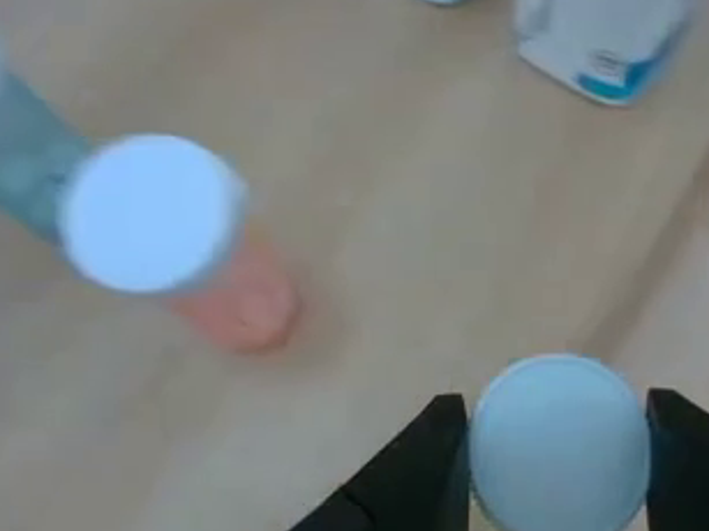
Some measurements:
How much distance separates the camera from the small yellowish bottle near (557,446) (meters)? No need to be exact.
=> 0.10 m, roughly.
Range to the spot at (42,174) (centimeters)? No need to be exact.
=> The spot at (42,174) sits about 16 cm away.
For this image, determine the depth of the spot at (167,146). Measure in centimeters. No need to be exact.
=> It's roughly 12 cm from the lens.
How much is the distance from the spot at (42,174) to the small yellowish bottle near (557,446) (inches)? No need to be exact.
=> The distance is about 5 in.
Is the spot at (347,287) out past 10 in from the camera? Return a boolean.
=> False
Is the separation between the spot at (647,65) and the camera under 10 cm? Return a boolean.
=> False
